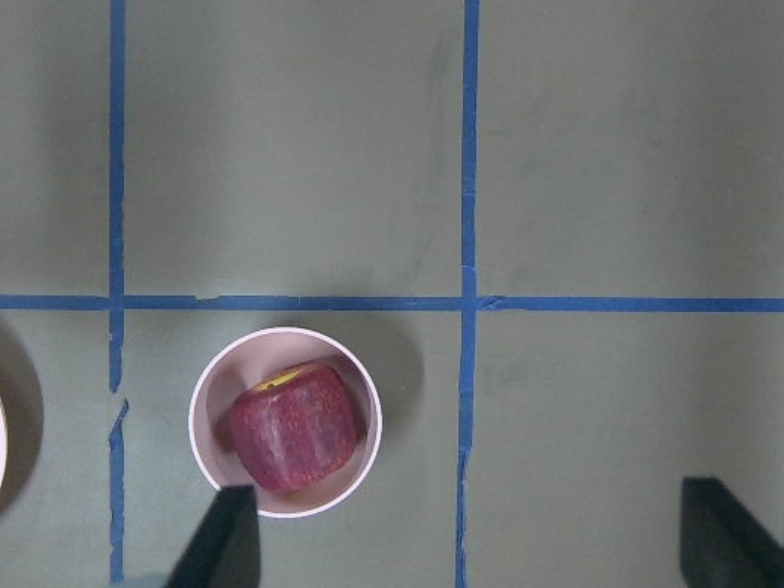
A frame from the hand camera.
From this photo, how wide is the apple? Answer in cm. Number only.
7.9
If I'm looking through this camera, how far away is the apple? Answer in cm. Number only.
43.4
